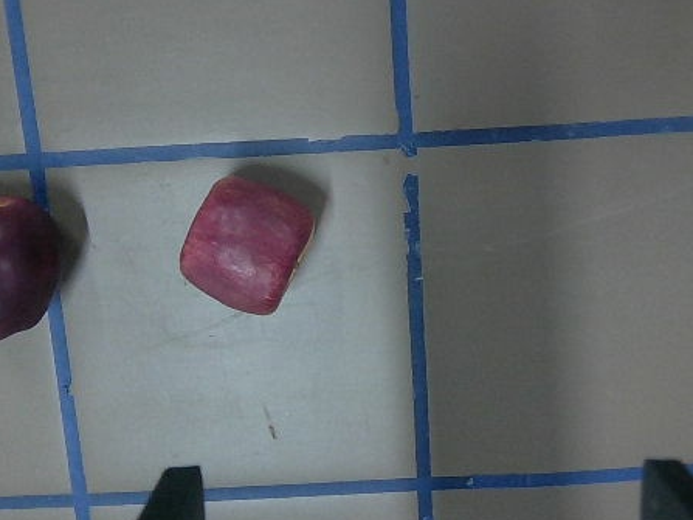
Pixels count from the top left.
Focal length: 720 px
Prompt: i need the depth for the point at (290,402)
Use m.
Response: 0.494

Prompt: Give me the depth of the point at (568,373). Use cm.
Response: 48.2

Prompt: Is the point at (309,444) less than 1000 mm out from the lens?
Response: Yes.

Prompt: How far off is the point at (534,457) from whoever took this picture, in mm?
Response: 497

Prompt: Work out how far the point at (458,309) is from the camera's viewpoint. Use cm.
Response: 47.5

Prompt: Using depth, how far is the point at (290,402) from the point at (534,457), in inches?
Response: 6.7

